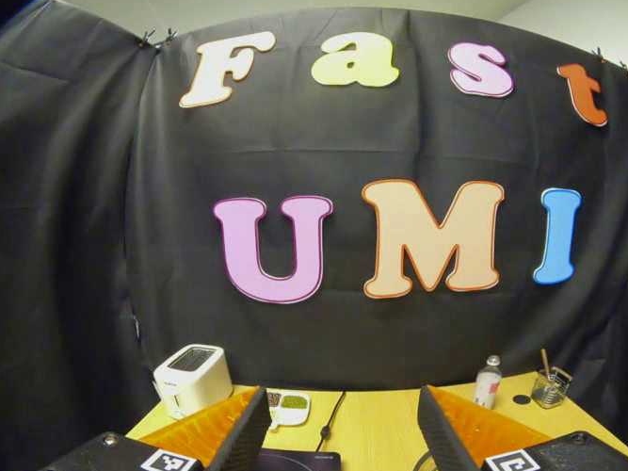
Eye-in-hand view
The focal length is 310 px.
<question>Which of the two, the surface at 435,112 or the surface at 206,203, is further from the camera?
A) the surface at 206,203
B) the surface at 435,112</question>
<answer>A</answer>
<question>Quick check: how far is the surface at 206,203 from the surface at 324,438?
A) 2.343 m
B) 0.705 m
C) 1.286 m
D) 0.387 m</question>
<answer>B</answer>
<question>How far back from the lens is the surface at 324,438?
A) 0.314 m
B) 0.498 m</question>
<answer>B</answer>
